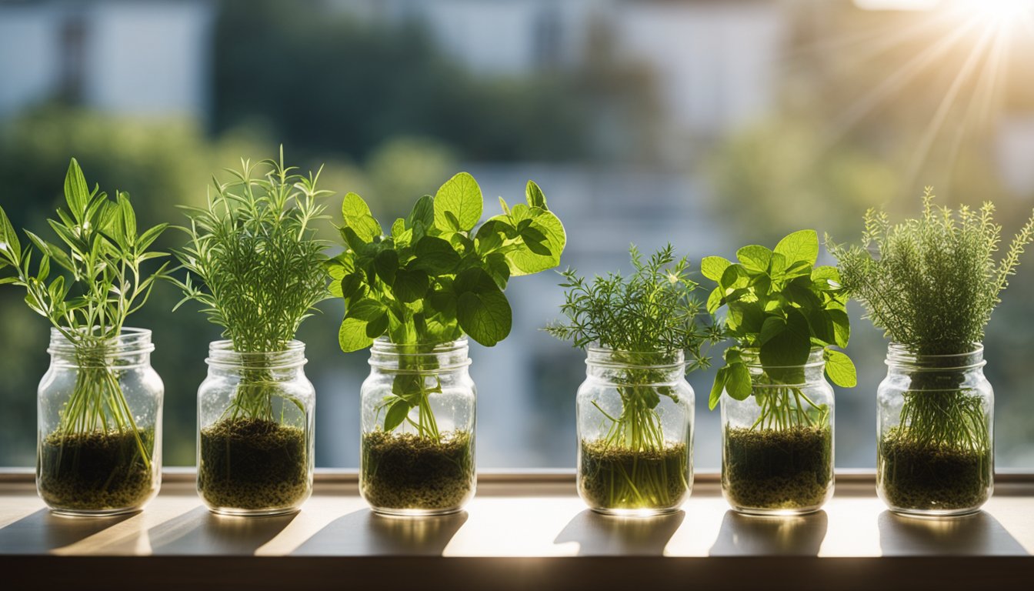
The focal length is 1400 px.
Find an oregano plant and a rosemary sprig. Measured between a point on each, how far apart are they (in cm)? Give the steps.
Oregano plant: at (438, 276), depth ≈ 99.0 cm
Rosemary sprig: at (258, 265), depth ≈ 100.3 cm
Offset in the image plane ≈ 13.0 cm
Depth offset = 100.3 - 99.0 = 1.3 cm
Straight-line distance = √(offset in the image plane² + depth offset²) = √(13.0² + 1.3²) = 13.1 cm
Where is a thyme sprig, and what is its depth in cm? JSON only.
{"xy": [639, 311], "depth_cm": 101.3}
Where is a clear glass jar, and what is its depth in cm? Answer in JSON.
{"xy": [98, 425], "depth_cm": 101.4}
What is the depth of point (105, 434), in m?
1.009
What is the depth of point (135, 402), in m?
1.029
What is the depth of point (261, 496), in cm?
100.7
